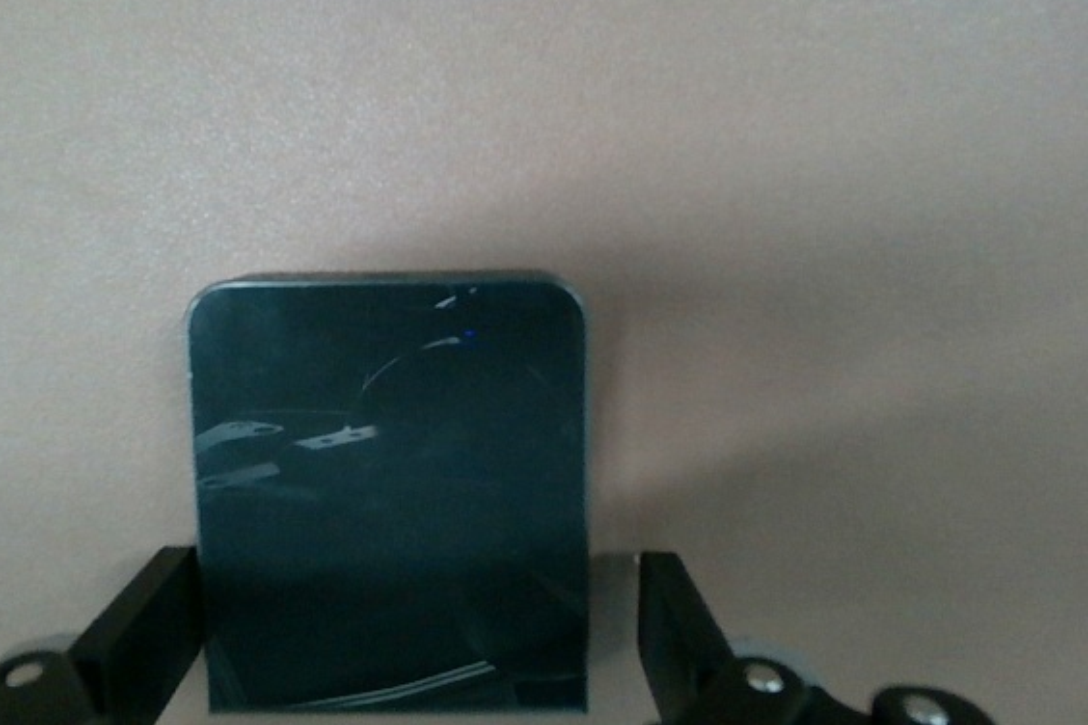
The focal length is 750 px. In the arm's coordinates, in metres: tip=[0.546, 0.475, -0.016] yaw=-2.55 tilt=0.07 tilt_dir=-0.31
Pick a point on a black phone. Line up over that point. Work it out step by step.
Black phone: at (392, 496)
Where the gripper would land: (426, 569)
Offset right in the picture ≈ -0.004 m
Offset up in the picture ≈ 0.024 m
Picture right, in the arm's axes = (cos(yaw), sin(yaw)) = (cos(-2.55), sin(-2.55)) = (-0.830, -0.558)
Picture up, in the arm's axes = (-sin(yaw), cos(yaw)) = (0.558, -0.830)
Move = offset right * picture right + offset up * picture up = -0.004 * (-0.830, -0.558) + 0.024 * (0.558, -0.830) = (0.017, -0.018) m
Goal = tip + move = (0.546, 0.475) + (0.017, -0.018) = (0.563, 0.457) m
Length of the move = sqrt(0.017^2 + (-0.018)^2) = 0.025 m
Lined up to begin with (within 0.02 m)? 0.025 >= 0.02, so no
